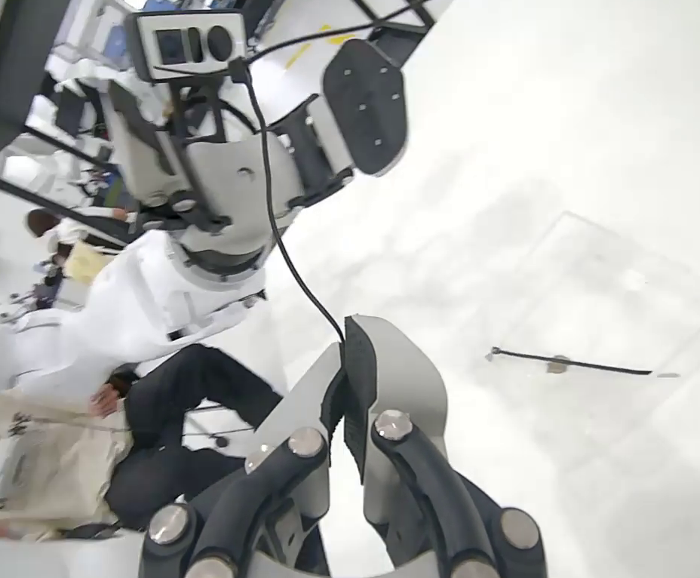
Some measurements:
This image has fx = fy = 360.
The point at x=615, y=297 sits 0.202 m from the camera.
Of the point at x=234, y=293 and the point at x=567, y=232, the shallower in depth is the point at x=567, y=232.
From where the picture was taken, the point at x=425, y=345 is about 0.291 m away.
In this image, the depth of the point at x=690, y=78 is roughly 0.212 m.
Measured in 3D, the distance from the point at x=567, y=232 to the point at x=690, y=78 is 0.120 m.
